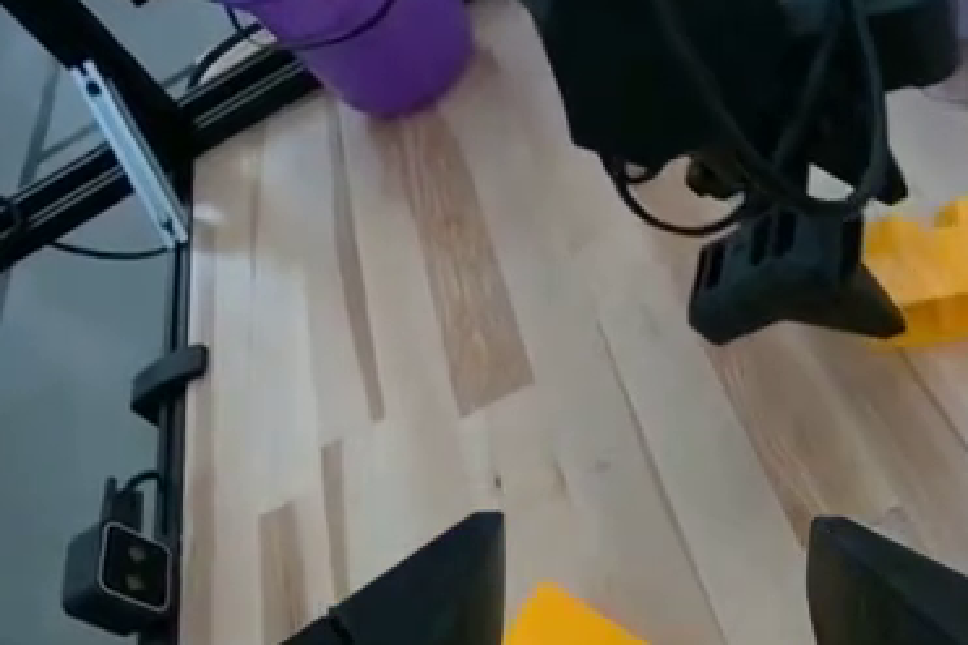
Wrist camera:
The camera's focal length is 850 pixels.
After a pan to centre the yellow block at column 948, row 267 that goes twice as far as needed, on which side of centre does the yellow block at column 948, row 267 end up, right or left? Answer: left
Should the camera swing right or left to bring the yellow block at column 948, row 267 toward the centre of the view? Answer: right
